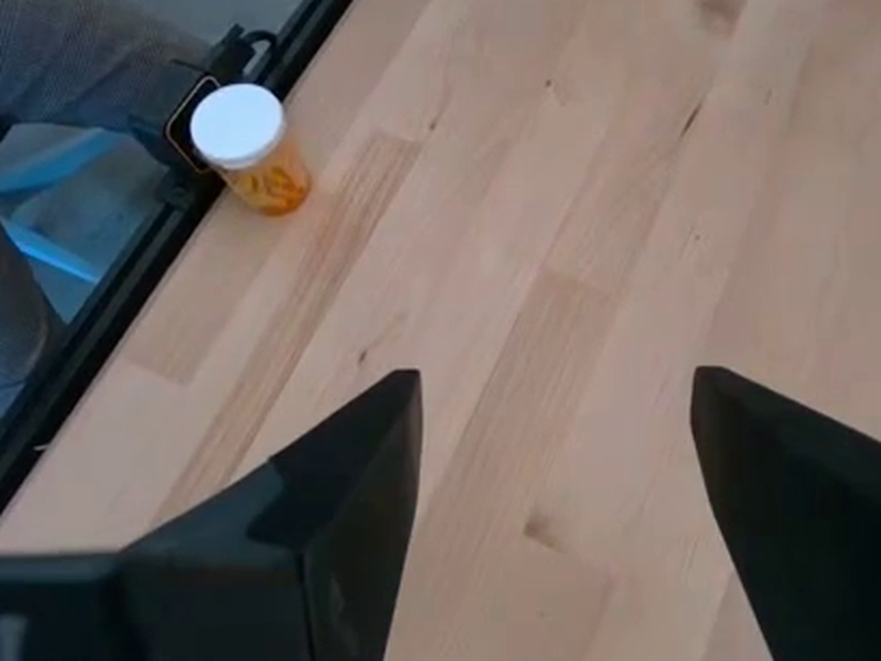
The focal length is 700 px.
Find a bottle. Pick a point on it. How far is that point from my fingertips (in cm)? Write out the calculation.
Where the fingertips would meet: at (570, 395), depth ~ 10.9 cm
Bottle: at (244, 145), depth ~ 34.1 cm
Forward = object depth - fingertip depth = 34.1 - 10.9 = 23.2 cm
Right of the fingertips ~ -13.7 cm
Down from the fingertips ~ -8.3 cm
Straight-line distance = sqrt(forward**2 + right**2 + down**2) = sqrt(23.2**2 + (-13.7)**2 + (-8.3)**2) = 28.2 cm
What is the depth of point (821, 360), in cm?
35.8
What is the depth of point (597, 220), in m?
0.394
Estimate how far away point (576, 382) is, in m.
0.358
